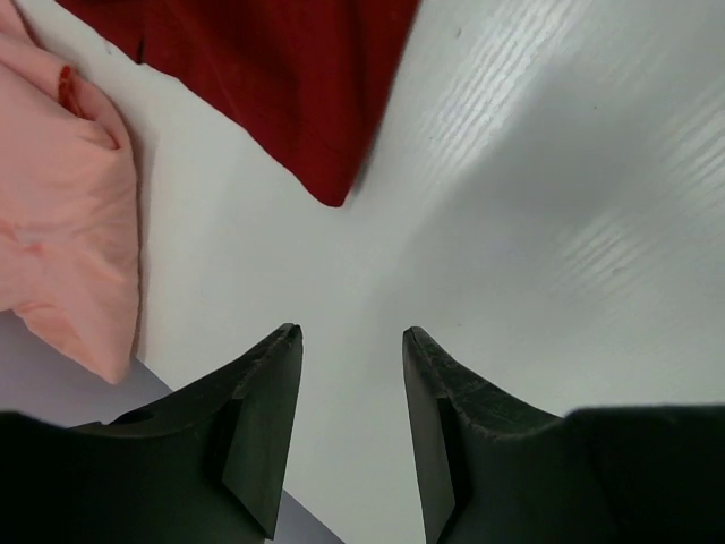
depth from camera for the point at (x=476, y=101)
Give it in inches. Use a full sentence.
Seen from the camera, the point at (x=476, y=101) lies at a depth of 6 inches.
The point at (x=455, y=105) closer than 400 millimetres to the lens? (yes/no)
yes
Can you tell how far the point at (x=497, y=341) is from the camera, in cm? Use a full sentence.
Relative to the camera, the point at (x=497, y=341) sits at a depth of 21 centimetres.
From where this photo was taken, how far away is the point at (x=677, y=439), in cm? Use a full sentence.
From the viewpoint of this photo, the point at (x=677, y=439) is 3 centimetres away.
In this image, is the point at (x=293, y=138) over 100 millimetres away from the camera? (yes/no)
yes
